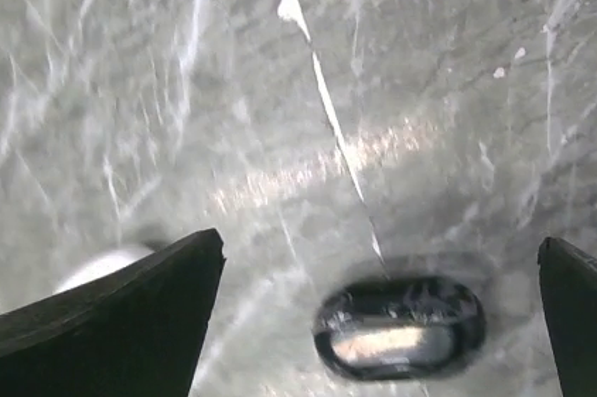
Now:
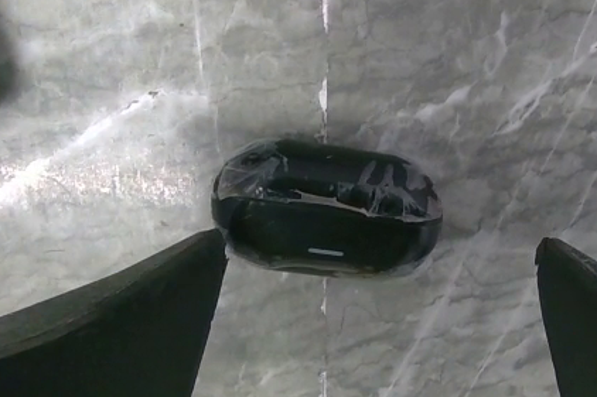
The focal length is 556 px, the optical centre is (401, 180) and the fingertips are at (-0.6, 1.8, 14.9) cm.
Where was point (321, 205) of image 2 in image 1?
[380, 324]
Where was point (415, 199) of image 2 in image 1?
[449, 304]
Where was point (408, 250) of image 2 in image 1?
[461, 345]
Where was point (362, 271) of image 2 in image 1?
[429, 370]
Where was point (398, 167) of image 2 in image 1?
[432, 283]
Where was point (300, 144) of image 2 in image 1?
[364, 284]
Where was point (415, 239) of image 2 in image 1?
[462, 335]
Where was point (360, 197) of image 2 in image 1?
[405, 311]
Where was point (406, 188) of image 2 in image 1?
[440, 297]
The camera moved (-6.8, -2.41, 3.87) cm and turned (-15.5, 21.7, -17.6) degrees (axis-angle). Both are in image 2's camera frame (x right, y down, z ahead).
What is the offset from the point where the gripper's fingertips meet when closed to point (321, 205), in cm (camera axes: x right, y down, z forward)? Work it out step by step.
Match in image 1: (380, 324)
Lens distortion: small
Without the rotation = (380, 324) rotated by (15.5, -21.7, 17.6) degrees = (138, 129)
Parallax in x = 138 - 321 = -183 px
Pixels from centre = 138 - 401 = -263 px
Depth = (focal length * move right - pixels from centre * move ahead) / parallax = (556 * (-6.8) - (-263) * 3.87) / (-183) = (-3780.8 - (-1017.81)) / (-183) = -2762.99 / (-183) = 15.1 cm
Right of the camera = (x - centre x) * depth / focal length = (321 - 401) * 15.1 / 556 = -2.2 cm
Down from the camera = (y - centre y) * depth / focal length = (205 - 180) * 15.1 / 556 = 0.7 cm
From the fingertips = (right, down, depth) - fingertips = (-2.2, 0.7, 15.1) - (-0.6, 1.8, 14.9) = (-1.6, -1.1, 0.2) cm
Is that point where the fingertips would close? maybe
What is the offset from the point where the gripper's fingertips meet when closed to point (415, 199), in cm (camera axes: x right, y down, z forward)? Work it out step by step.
Match in image 1: (449, 304)
Lens distortion: small
Without the rotation = (449, 304) rotated by (15.5, -21.7, 17.6) degrees = (219, 130)
Parallax in x = 219 - 415 = -196 px
Pixels from centre = 219 - 401 = -182 px
Depth = (focal length * move right - pixels from centre * move ahead) / parallax = (556 * (-6.8) - (-182) * 3.87) / (-196) = (-3780.8 - (-704.34)) / (-196) = -3076.46 / (-196) = 15.7 cm
Right of the camera = (x - centre x) * depth / focal length = (415 - 401) * 15.7 / 556 = 0.4 cm
Down from the camera = (y - centre y) * depth / focal length = (199 - 180) * 15.7 / 556 = 0.5 cm
From the fingertips = (right, down, depth) - fingertips = (0.4, 0.5, 15.7) - (-0.6, 1.8, 14.9) = (1.0, -1.3, 0.8) cm
Is that point where the fingertips would close? maybe
